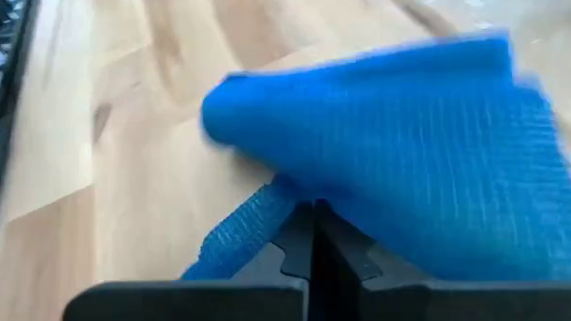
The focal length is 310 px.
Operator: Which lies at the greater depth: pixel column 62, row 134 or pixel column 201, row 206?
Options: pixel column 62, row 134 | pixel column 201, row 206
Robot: pixel column 62, row 134
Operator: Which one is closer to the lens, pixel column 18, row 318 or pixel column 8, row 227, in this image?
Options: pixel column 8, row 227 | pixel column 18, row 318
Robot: pixel column 18, row 318
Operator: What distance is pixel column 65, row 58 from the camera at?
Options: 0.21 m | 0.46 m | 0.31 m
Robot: 0.21 m
